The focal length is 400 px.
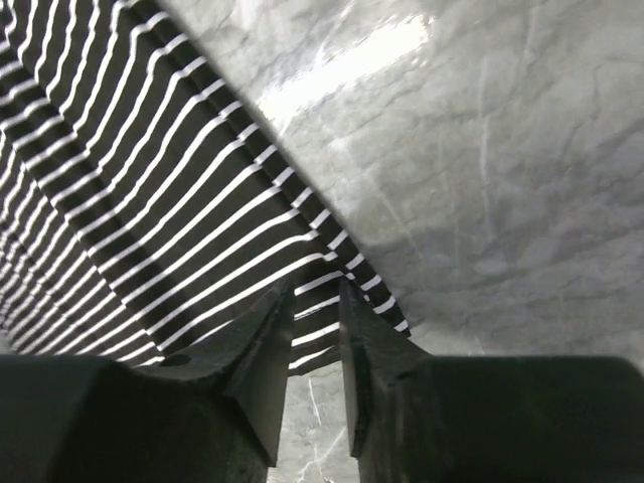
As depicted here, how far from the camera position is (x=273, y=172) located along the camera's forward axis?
0.465ft

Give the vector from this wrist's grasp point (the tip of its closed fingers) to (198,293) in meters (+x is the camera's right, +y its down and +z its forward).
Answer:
(-0.060, 0.008, 0.047)

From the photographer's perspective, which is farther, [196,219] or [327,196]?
[196,219]

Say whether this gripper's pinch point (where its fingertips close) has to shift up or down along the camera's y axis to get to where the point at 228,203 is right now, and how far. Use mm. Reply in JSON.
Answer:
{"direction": "up", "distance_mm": 33}

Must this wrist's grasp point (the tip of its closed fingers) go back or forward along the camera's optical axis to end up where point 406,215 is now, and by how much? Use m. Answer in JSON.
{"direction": "back", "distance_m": 0.023}

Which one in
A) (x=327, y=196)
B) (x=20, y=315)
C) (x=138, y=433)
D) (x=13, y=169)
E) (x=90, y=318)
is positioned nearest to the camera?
(x=138, y=433)

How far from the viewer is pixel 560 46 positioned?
9.0 cm

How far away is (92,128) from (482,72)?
17.0 centimetres

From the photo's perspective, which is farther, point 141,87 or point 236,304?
point 236,304

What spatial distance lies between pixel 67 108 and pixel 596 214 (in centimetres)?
21.7

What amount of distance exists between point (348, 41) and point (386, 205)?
5.0 centimetres

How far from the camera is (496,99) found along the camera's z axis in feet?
0.33

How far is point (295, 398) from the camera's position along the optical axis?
0.20 metres

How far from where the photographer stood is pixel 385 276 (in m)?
0.14

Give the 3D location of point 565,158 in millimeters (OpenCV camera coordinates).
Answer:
(59, -20, 99)

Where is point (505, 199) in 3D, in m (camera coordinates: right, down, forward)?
(0.049, -0.011, 0.110)

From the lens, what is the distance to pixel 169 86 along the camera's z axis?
14.4 centimetres

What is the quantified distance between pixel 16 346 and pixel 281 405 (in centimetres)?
37.3

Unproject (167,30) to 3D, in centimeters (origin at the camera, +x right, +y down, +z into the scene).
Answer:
(-5.7, -7.3, 13.7)

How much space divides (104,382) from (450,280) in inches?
4.36

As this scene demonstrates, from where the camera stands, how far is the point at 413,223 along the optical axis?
126mm

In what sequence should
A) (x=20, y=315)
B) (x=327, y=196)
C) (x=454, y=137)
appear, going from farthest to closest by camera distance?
(x=20, y=315) > (x=327, y=196) > (x=454, y=137)

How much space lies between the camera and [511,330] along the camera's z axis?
12.6 centimetres

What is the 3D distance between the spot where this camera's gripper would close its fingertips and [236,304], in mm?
54

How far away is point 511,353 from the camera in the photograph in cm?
13.0

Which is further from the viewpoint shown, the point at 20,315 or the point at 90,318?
the point at 20,315

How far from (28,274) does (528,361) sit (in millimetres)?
353
